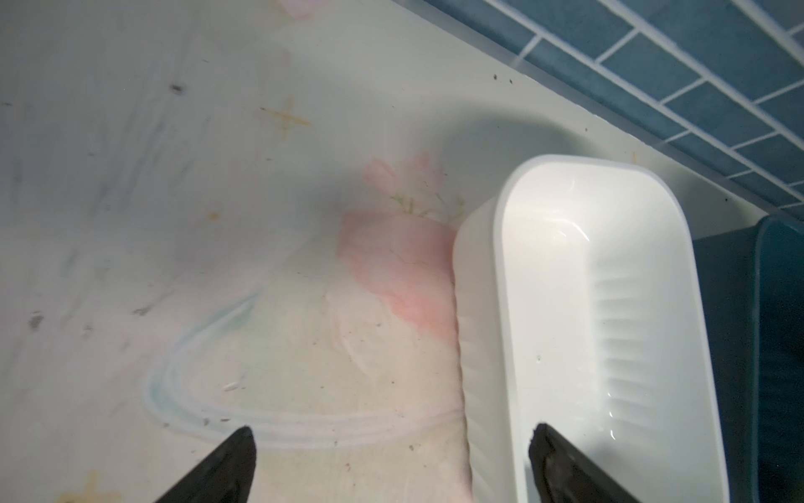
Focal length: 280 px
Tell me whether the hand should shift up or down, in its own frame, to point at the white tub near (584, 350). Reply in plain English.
In gripper coordinates, pointing straight at the white tub near (584, 350) requires the gripper to move down.
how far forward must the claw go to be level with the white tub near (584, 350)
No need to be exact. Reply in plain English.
Depth-wise, along the approach, the white tub near (584, 350) lies in front of the fingers by 12 cm.
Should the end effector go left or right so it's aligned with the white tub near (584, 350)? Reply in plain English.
To reach the white tub near (584, 350), the hand has to go right.
